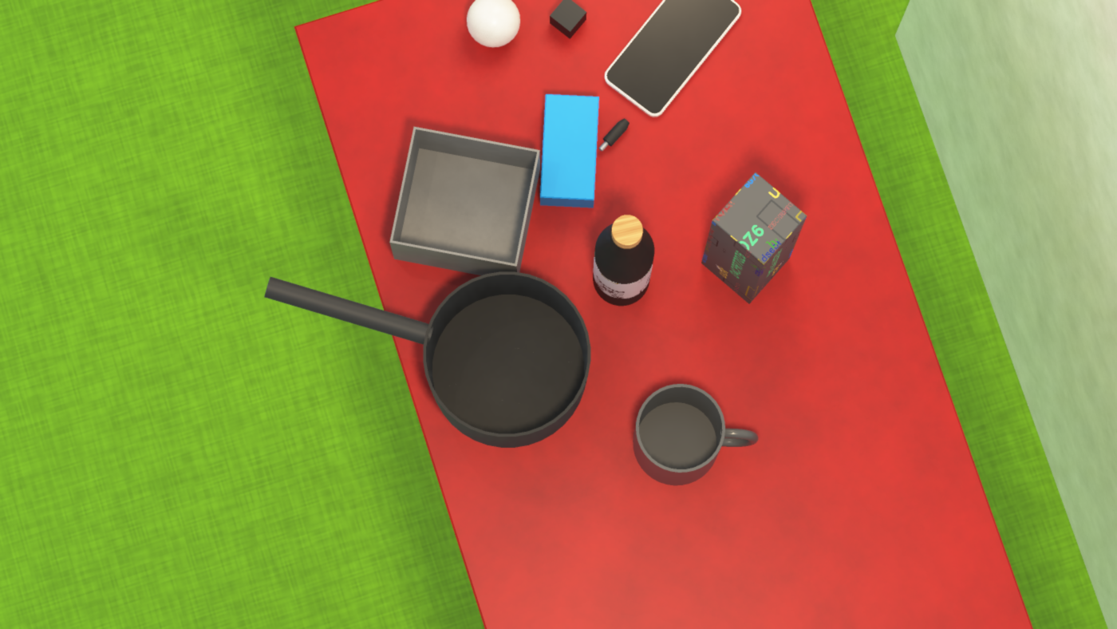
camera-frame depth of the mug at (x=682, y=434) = 2.88 metres
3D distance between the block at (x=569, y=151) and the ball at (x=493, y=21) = 0.16 metres
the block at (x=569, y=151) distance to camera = 2.90 metres
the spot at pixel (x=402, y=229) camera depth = 2.92 metres
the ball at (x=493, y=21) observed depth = 2.91 metres
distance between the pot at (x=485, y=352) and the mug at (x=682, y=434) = 0.22 metres
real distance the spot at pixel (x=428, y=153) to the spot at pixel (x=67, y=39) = 1.12 metres
